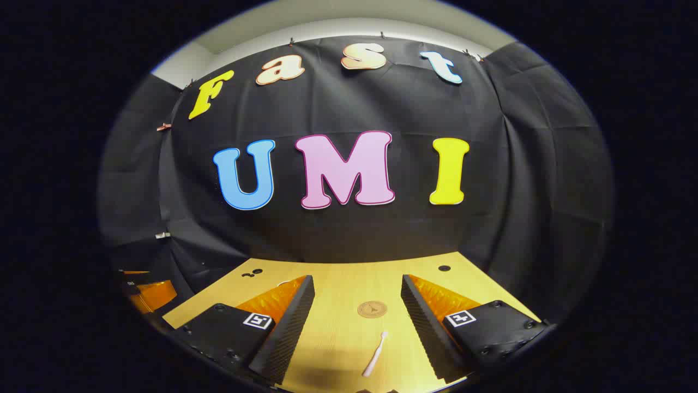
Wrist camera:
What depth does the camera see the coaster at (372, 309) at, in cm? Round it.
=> Estimated at 44 centimeters.
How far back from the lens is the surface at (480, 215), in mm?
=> The surface at (480, 215) sits about 670 millimeters away.
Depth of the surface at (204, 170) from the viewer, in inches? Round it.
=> About 23 inches.
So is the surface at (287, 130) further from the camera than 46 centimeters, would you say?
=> Yes.
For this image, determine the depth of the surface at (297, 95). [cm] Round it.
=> 57 centimeters, roughly.
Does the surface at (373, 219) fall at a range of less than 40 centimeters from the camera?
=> No.
